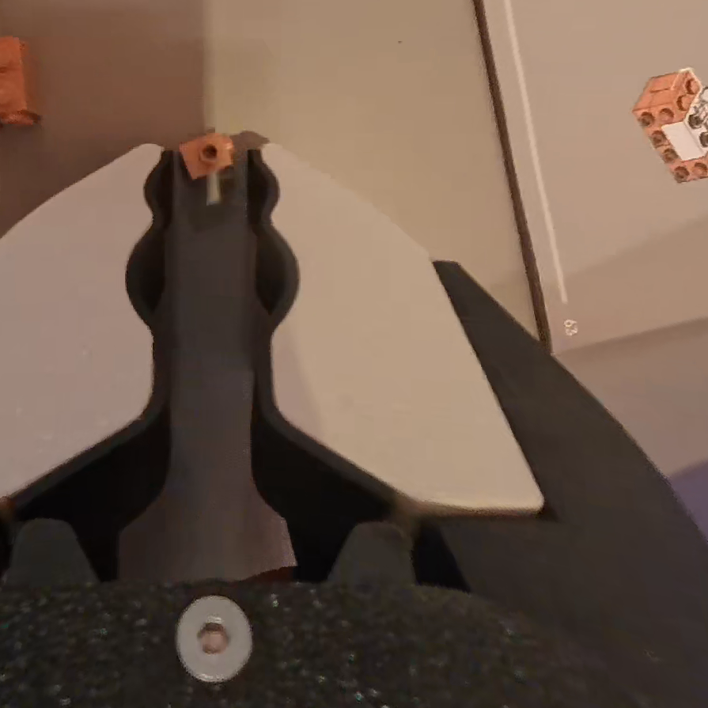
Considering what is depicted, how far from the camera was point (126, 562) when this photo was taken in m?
0.16

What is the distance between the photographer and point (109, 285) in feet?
0.28

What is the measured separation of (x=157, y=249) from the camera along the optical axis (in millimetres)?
99

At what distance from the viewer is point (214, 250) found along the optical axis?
0.472 ft

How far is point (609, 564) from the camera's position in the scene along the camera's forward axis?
72 mm

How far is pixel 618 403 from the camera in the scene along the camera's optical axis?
0.590 ft

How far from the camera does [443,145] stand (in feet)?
0.49

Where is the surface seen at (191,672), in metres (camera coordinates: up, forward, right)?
(-0.023, 0.054, -0.013)

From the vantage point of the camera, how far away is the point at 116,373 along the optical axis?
7.5 centimetres

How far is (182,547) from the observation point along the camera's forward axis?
6.35 inches

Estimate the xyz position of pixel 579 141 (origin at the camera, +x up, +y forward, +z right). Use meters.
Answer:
(0.051, 0.157, 0.051)
